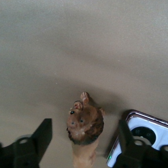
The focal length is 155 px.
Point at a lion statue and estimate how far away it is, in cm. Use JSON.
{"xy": [84, 124], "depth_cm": 12.4}
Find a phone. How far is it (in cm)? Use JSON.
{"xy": [153, 135], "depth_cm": 17.0}
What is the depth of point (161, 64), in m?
0.166
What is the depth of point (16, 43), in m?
0.184
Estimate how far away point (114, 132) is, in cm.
19.8
